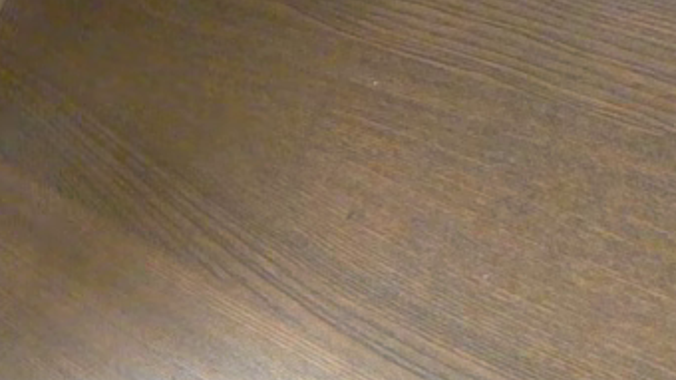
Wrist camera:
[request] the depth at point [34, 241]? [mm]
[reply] 492 millimetres
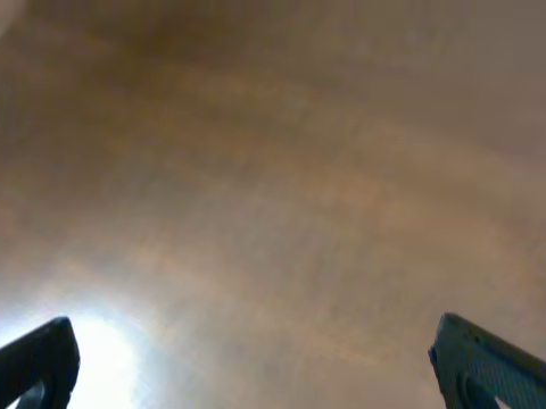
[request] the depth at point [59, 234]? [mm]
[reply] 325 millimetres
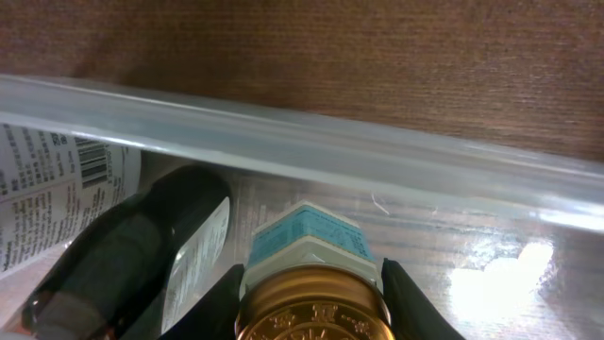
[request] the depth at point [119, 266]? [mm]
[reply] 84 millimetres
